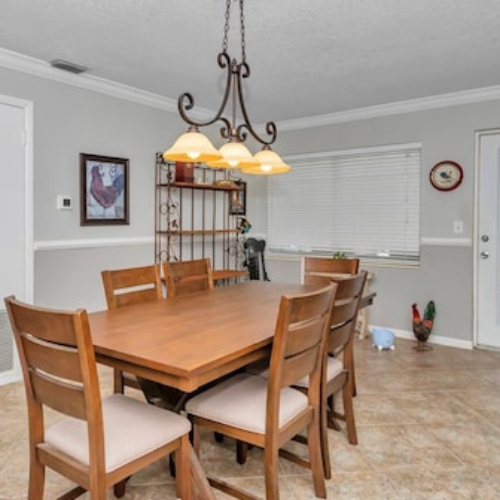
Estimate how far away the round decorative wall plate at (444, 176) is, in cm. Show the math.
Edges: (428, 175), (464, 175)
Actual size ≈ 33.8 cm
Apparent size = 464 − 428 = 36 px
Focal length ≈ 440 px
Depth = focal length × actual size ÷ apparent size = 440 × 33.8 ÷ 36 = 413.1 cm
